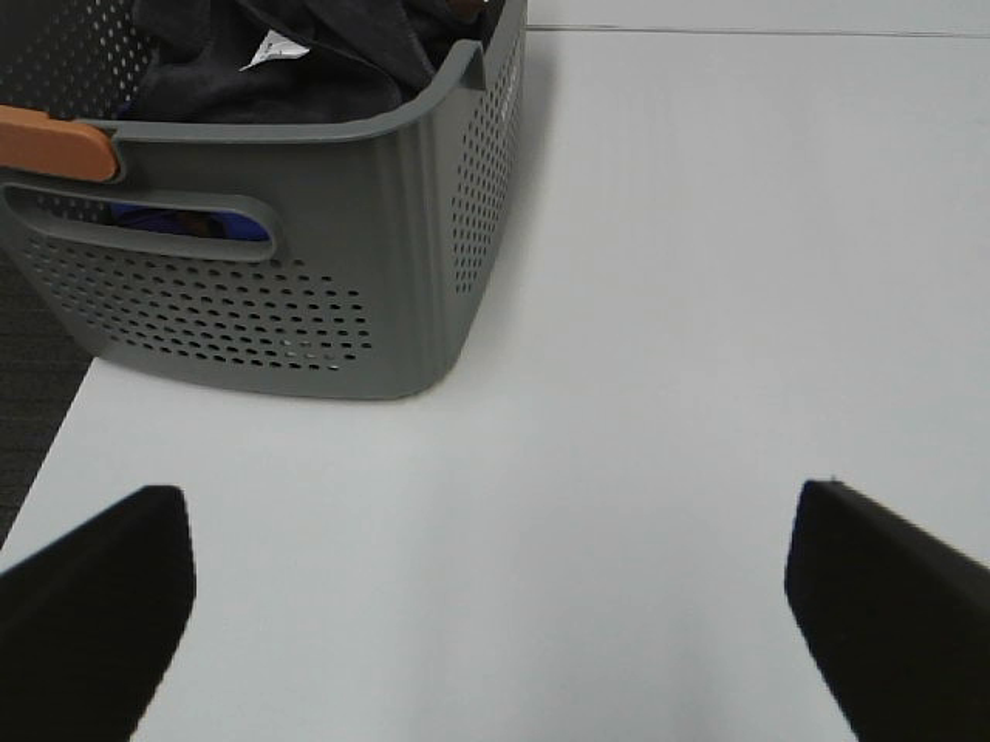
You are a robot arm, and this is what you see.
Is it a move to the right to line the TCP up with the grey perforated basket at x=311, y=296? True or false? False.
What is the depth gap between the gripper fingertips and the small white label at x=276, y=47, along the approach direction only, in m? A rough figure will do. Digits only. 0.38
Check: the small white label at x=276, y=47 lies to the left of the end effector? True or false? True.
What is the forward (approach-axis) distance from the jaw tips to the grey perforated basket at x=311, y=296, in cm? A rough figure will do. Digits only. 24
